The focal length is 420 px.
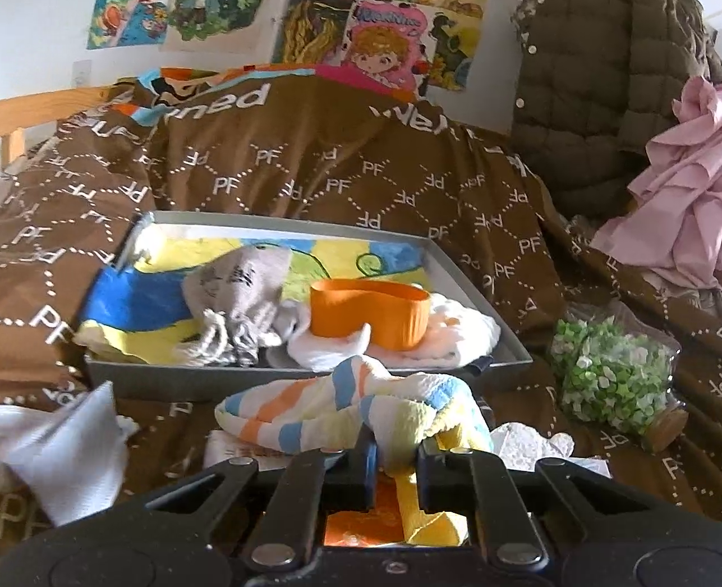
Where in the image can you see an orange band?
(369, 313)

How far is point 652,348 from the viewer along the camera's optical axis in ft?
1.06

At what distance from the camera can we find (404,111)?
2.227 feet

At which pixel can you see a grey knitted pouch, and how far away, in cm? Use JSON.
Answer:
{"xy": [235, 294], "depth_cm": 29.3}

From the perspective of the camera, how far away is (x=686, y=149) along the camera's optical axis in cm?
50.6

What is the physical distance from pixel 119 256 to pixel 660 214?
26.53 inches

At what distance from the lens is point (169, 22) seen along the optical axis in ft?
2.78

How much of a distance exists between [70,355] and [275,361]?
14.7cm

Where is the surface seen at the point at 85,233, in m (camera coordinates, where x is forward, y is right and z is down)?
(0.317, -0.249, -0.060)

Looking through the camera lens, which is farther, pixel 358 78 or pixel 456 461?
pixel 358 78

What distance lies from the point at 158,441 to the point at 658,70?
2.986 feet

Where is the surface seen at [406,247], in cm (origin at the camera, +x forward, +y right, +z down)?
(52.3, 5.6, -5.8)

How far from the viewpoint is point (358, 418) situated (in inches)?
5.40

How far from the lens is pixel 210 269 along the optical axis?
352mm

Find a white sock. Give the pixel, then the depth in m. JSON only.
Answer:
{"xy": [50, 450], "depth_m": 0.121}

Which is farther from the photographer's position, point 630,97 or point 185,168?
point 630,97

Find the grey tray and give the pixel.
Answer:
(302,375)

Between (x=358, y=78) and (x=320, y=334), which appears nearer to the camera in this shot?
(x=320, y=334)

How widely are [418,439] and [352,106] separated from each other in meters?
0.63

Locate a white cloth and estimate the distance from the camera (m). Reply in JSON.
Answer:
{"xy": [448, 332], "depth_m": 0.314}

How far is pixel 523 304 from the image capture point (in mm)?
444

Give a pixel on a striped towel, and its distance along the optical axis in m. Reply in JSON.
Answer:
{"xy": [352, 408], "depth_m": 0.144}

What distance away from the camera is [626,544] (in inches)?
1.95
